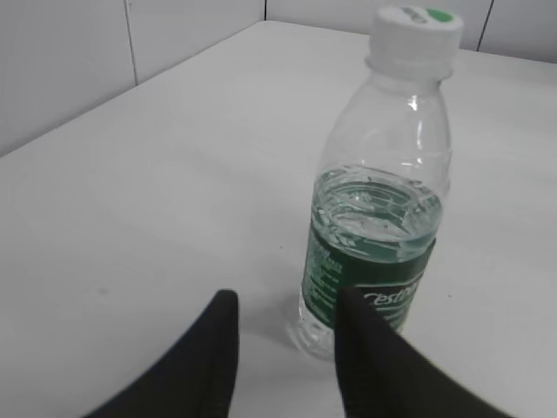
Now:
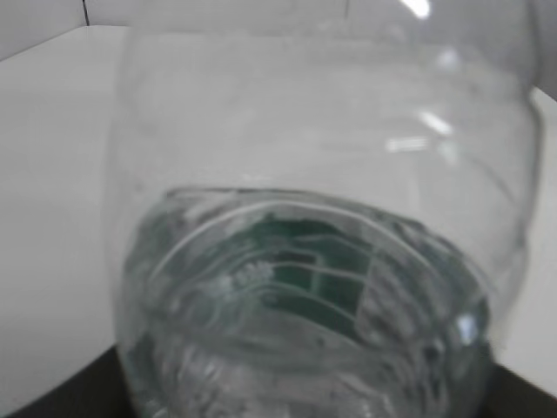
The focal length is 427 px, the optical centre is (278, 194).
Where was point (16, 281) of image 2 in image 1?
[238, 190]
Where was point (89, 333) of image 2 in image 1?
[275, 219]
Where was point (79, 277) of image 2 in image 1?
[268, 194]
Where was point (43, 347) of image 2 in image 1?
[255, 220]
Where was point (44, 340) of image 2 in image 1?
[255, 217]
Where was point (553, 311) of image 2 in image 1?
[536, 268]
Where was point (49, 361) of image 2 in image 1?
[258, 226]
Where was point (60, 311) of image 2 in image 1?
[260, 207]
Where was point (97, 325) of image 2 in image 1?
[278, 216]
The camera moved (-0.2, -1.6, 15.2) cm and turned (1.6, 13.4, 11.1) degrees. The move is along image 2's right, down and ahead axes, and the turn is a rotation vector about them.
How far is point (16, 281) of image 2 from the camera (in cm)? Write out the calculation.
Match in image 1: (238, 190)
Lens distortion: small
Without the rotation = (238, 190) rotated by (-1.6, -13.4, -11.1) degrees = (135, 220)
Disparity in x = 135 - 16 = 119 px
Pixels from centre = 135 - 278 = -143 px
Depth = (focal length × move right - pixels from centre × move ahead) / disparity = (427 × (-0.2) - (-143) × 15.2) / 119 = (-85.4 - (-2173.6)) / 119 = 2088.2 / 119 = 17.5 cm
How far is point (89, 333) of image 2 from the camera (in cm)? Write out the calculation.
Match in image 1: (275, 219)
Lens distortion: small
Without the rotation = (275, 219) rotated by (-1.6, -13.4, -11.1) degrees = (180, 242)
Disparity in x = 180 - 89 = 91 px
Pixels from centre = 180 - 278 = -98 px
Depth = (focal length × move right - pixels from centre × move ahead) / disparity = (427 × (-0.2) - (-98) × 15.2) / 91 = (-85.4 - (-1489.6)) / 91 = 1404.2 / 91 = 15.4 cm
